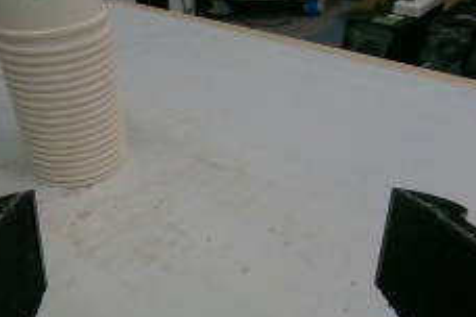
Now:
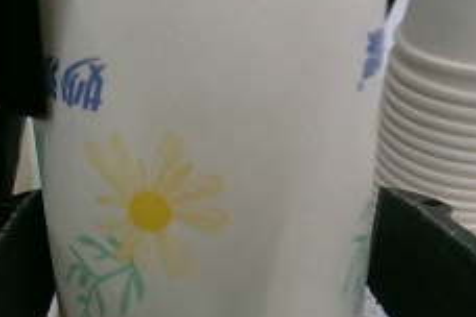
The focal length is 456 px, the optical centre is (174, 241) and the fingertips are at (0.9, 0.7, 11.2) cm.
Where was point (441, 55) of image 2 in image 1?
[20, 29]
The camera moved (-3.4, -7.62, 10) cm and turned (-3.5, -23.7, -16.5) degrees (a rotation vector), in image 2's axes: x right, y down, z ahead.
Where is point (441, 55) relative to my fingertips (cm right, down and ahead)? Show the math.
In image 1: (20, 29)
Lens distortion: small
With the camera's turn undone = (20, 29) rotated by (3.5, 23.7, 16.5) degrees = (280, -9)
Parallax in x = 280 - 441 = -161 px
Pixels from centre = 280 - 174 = 106 px
Depth = (focal length · move right - pixels from centre · move ahead) / parallax = (456 · (-3.4) - 106 · 10) / (-161) = (-1550.4 - 1060) / (-161) = -2610.4 / (-161) = 16.2 cm
Right of the camera = (x - centre x) · depth / focal length = (441 - 174) · 16.2 / 456 = 9.5 cm
Down from the camera = (y - centre y) · depth / focal length = (55 - 241) · 16.2 / 456 = -6.6 cm
From the fingertips = (right, down, depth) - fingertips = (9.5, -6.6, 16.2) - (0.9, 0.7, 11.2) = (8.6, -7.3, 5.0) cm
Is that point where the fingertips would close? no
